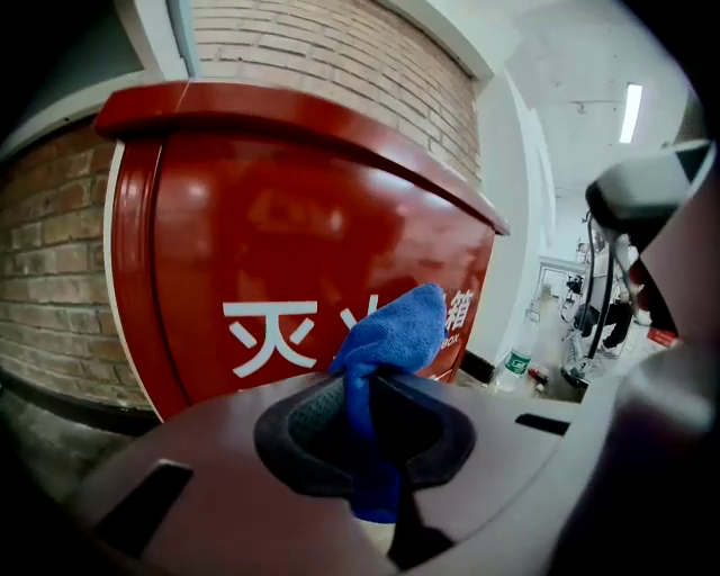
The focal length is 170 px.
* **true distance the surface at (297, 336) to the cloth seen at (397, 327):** 2.3 inches
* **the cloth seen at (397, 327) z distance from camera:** 4.0 inches
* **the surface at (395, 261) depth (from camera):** 4.3 inches
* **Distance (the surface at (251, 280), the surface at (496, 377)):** 35.7 inches
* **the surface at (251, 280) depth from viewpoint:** 2.8 inches
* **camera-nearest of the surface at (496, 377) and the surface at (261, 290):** The surface at (261, 290)
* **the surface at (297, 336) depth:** 3.5 inches
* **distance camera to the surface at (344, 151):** 2.9 inches
